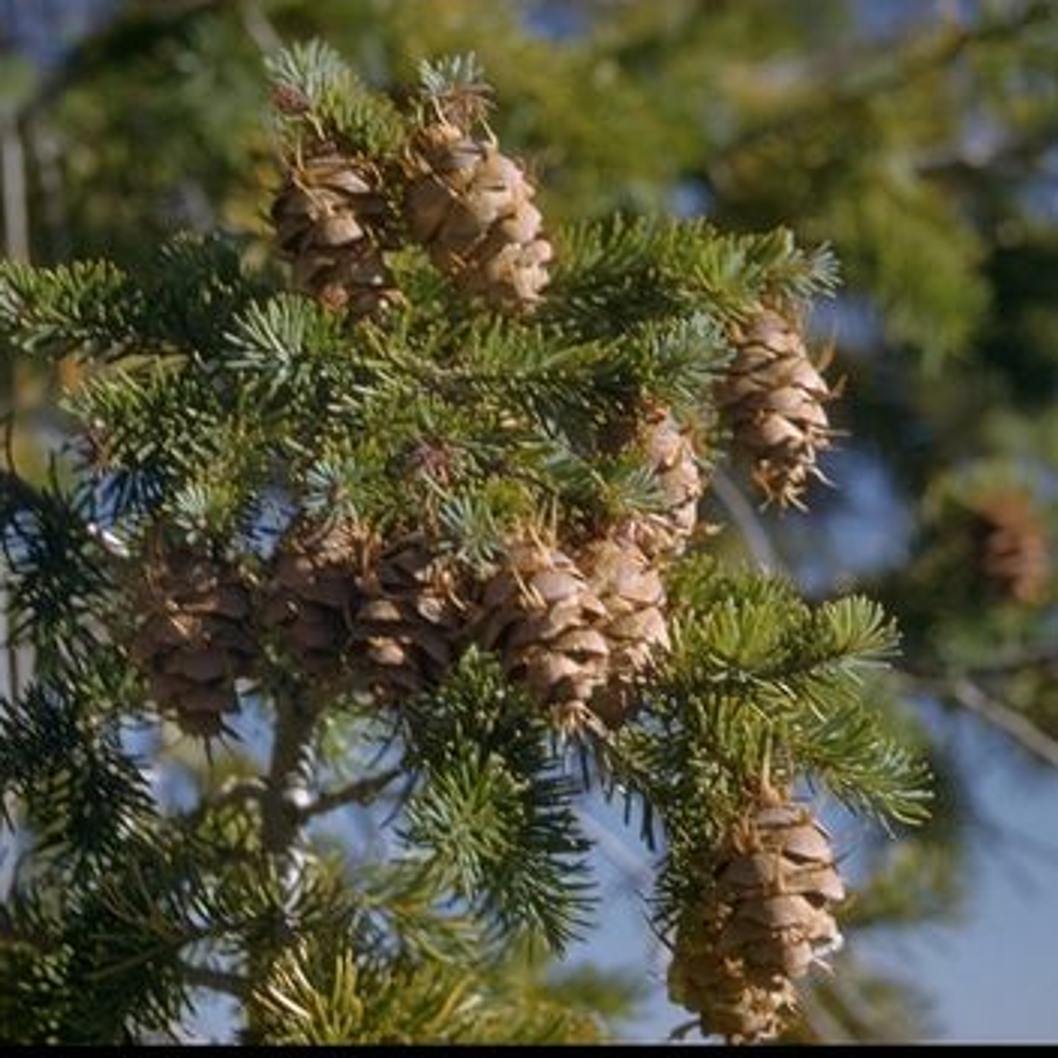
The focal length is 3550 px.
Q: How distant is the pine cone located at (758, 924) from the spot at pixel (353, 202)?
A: 22.1 cm.
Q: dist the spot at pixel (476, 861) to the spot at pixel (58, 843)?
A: 12.7 cm.
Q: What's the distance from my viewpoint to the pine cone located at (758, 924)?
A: 92.8 cm.
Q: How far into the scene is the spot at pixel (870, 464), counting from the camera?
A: 186.0 cm.
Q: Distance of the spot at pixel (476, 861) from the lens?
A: 92.2 cm.
